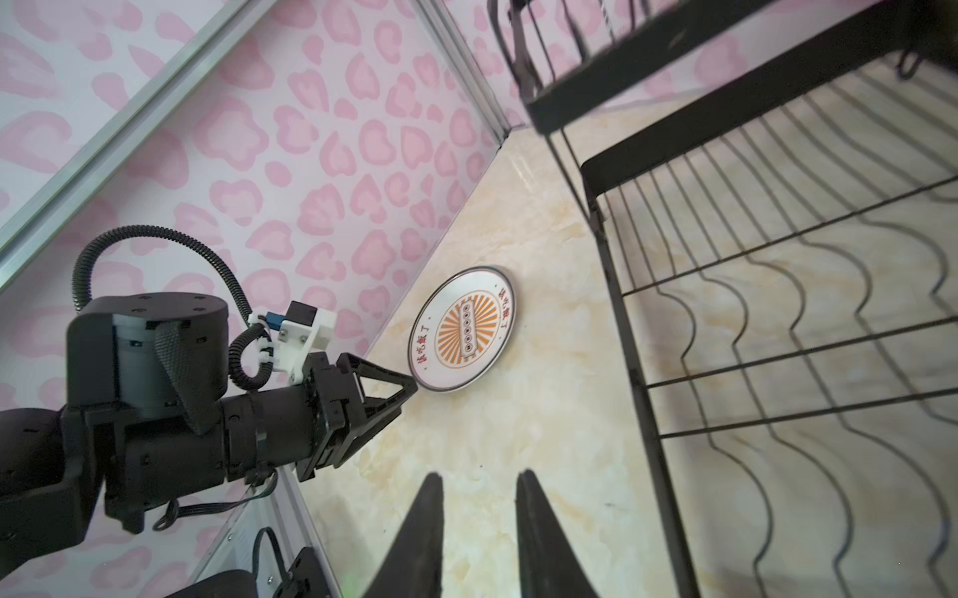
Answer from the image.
hmm, the dish rack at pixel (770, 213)... left of my hand or right? right
I'm the arm. In my wrist camera, how far is the dish rack above or below where I'm pointing? up 19 mm
how far do the fingers have to go forward to get to the dish rack ~243 mm
